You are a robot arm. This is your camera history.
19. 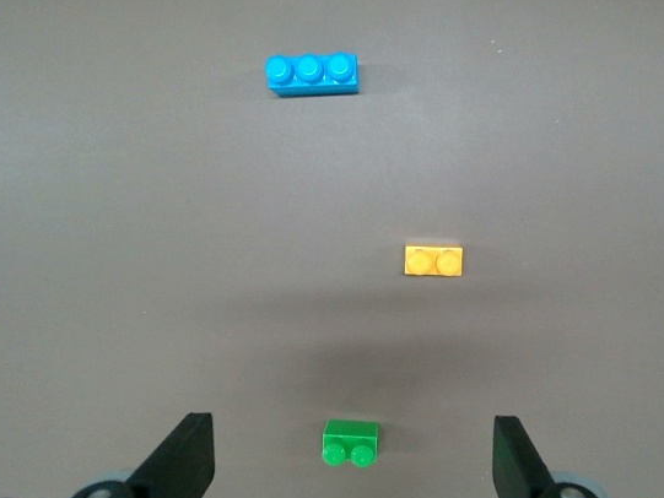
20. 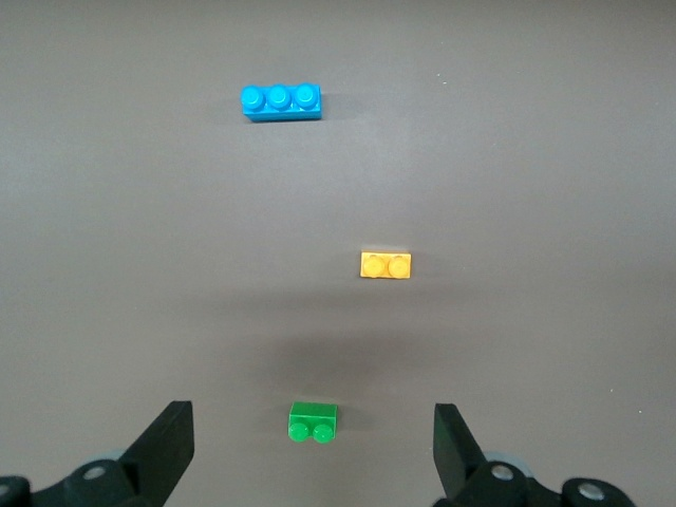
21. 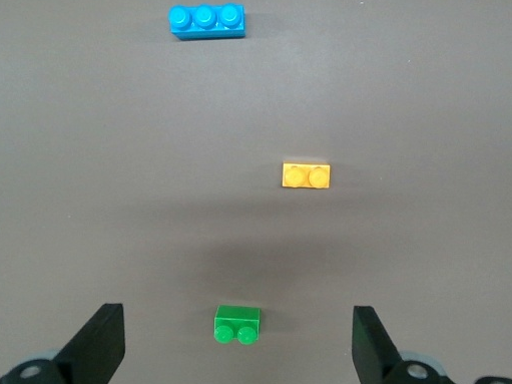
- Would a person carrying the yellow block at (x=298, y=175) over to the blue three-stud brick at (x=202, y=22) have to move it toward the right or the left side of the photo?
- Left
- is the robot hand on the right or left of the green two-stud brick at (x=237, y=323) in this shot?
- Right
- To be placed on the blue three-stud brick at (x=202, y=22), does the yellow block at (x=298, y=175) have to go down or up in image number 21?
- Up
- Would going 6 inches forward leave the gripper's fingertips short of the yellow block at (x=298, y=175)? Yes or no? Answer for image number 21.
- Yes
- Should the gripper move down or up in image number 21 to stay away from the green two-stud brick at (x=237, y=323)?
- Up
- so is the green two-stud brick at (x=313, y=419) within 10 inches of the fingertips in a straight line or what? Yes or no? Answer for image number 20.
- No
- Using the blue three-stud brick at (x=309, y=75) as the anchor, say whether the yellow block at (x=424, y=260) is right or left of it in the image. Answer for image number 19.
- Right
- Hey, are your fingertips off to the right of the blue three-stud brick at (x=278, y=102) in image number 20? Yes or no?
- Yes
